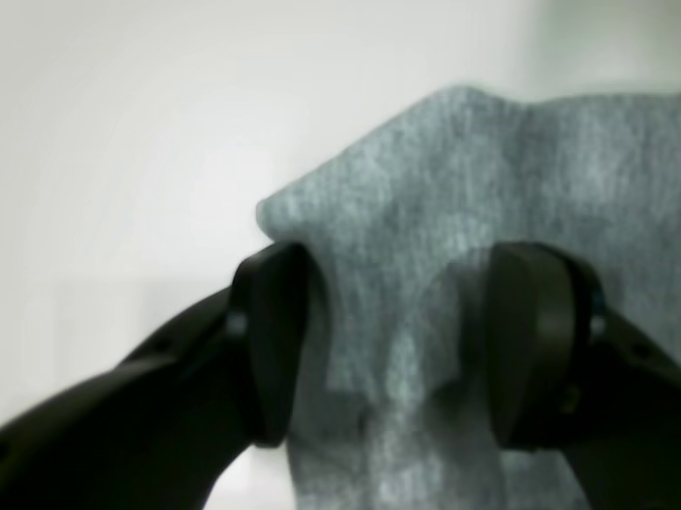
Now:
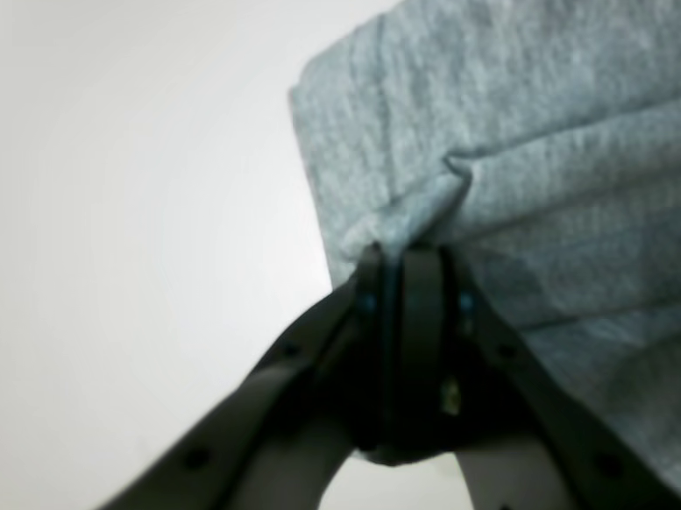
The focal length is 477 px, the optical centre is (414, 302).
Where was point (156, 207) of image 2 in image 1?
out of view
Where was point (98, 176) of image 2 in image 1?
out of view
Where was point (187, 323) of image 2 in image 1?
out of view
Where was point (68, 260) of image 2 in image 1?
out of view
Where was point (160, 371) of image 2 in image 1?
out of view
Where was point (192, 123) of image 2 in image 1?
out of view
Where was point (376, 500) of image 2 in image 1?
out of view
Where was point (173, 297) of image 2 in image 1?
out of view
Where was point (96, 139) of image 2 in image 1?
out of view
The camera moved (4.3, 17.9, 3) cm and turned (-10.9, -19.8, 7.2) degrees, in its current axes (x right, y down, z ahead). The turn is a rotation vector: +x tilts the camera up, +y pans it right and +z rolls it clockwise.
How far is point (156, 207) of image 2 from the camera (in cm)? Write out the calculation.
Same point in image 1: out of view, so can't triangulate
Depth ≈ 17.3 cm
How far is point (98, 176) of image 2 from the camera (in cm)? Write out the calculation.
Same point in image 1: out of view, so can't triangulate
Depth ≈ 17.6 cm
